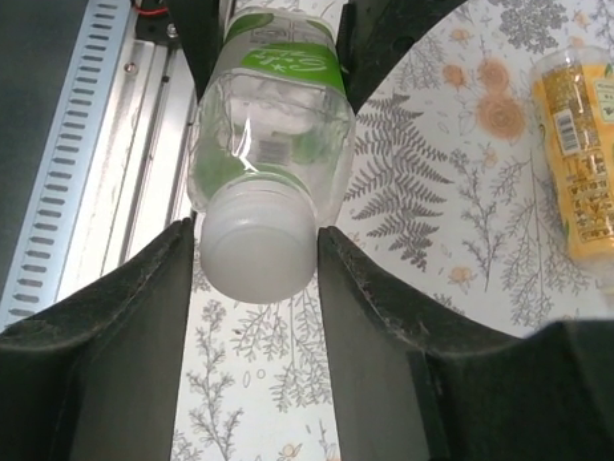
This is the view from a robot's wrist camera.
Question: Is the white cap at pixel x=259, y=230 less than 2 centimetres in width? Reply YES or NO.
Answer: NO

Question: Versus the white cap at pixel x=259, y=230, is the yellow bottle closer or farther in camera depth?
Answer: farther

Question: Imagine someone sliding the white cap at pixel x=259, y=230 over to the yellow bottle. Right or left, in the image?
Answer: right

